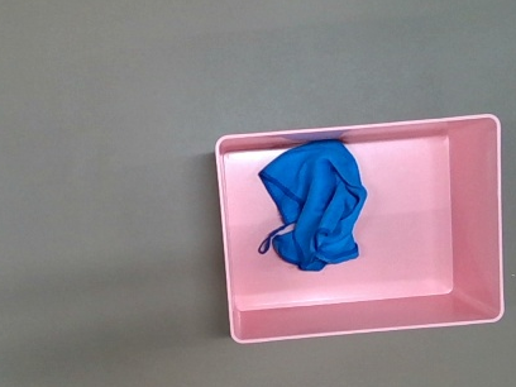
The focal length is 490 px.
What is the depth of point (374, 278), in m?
0.663
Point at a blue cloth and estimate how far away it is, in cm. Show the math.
Location: (316, 191)
Edge pixels: (277, 205), (362, 205)
Size in the image = 362 - 277 = 85 px
Actual size ≈ 10.6 cm
Depth = focal length · actual size / size in the image = 490 · 10.6 / 85 = 61.1 cm
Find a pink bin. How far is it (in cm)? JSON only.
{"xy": [426, 268], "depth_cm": 66.2}
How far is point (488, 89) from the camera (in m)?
0.634
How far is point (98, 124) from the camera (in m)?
0.643
